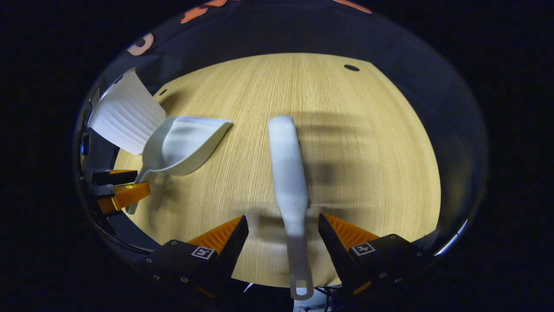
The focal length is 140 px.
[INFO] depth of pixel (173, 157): 0.225 meters.
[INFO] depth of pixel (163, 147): 0.240 meters.
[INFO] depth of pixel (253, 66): 0.323 meters.
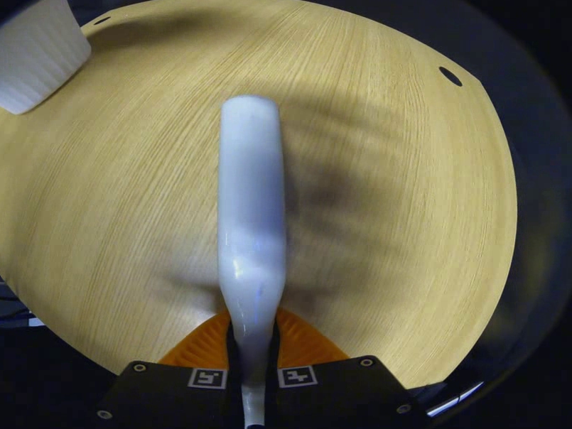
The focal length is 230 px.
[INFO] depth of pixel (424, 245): 0.174 meters.
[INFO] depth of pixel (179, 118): 0.165 meters.
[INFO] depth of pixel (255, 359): 0.099 meters.
